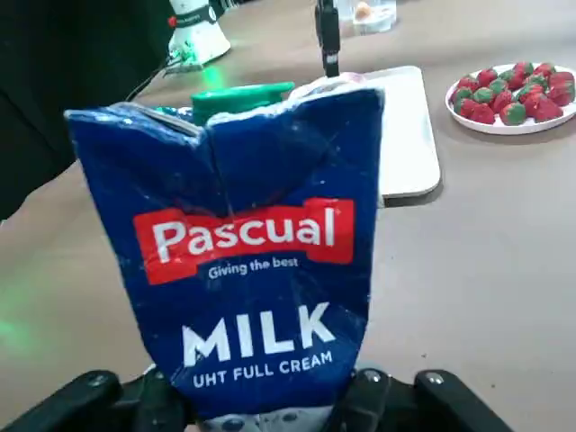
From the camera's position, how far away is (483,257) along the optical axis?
368mm

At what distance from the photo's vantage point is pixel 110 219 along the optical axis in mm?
80

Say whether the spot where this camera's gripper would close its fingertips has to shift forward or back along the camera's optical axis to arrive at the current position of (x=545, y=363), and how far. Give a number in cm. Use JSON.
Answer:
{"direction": "forward", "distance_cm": 13.0}

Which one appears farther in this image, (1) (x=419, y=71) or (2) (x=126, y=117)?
(1) (x=419, y=71)

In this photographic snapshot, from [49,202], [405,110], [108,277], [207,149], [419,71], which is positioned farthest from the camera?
[49,202]

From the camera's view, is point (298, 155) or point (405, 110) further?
point (405, 110)

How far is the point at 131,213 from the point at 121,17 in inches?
47.67

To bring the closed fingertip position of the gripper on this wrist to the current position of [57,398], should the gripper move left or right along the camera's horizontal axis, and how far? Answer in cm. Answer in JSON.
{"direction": "left", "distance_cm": 5.5}

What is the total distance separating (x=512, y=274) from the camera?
1.139 ft

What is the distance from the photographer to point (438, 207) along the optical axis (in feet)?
1.422

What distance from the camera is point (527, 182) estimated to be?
0.422 metres

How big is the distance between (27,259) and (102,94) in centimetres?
55.8

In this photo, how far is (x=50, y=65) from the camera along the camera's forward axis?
0.836 metres

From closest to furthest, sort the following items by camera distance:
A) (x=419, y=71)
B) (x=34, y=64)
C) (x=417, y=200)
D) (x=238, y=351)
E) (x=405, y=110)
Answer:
(x=238, y=351) → (x=417, y=200) → (x=405, y=110) → (x=419, y=71) → (x=34, y=64)

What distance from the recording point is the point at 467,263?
369mm

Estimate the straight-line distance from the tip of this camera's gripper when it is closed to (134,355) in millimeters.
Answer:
323

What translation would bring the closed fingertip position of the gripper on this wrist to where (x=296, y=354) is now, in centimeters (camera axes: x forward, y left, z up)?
(-6.1, -1.1, 1.7)

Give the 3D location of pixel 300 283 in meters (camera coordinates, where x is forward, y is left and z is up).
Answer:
(0.090, -0.003, -0.017)

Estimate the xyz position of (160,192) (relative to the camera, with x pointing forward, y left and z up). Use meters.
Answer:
(0.078, 0.029, 0.006)

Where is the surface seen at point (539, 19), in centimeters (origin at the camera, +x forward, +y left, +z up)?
(70.3, -50.7, 40.1)

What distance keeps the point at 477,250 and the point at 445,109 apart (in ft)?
0.976

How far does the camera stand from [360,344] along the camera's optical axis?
0.096 metres

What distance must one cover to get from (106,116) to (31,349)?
53.0 centimetres

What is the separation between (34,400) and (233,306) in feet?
1.504

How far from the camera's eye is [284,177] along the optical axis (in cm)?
7.7

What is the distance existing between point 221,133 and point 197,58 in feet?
3.762
